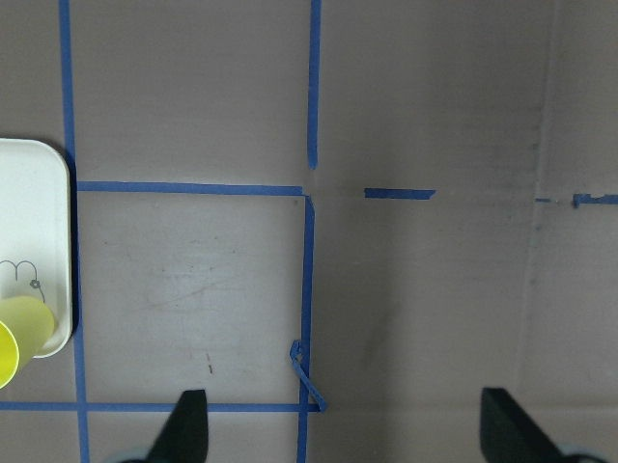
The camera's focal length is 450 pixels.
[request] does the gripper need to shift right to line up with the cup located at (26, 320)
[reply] nope
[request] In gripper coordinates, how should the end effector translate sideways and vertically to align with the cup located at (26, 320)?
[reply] In the tool frame, pointing the fingers straight at the cup located at (26, 320) calls for a shift of 27.7cm left and 5.0cm down.
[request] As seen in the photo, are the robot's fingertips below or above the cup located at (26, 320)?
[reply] In the photo, the robot's fingertips are below the cup located at (26, 320).
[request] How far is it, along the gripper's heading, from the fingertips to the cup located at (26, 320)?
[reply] Measured along the approach axis, the fingertips are short of the cup located at (26, 320) by 24.9cm.
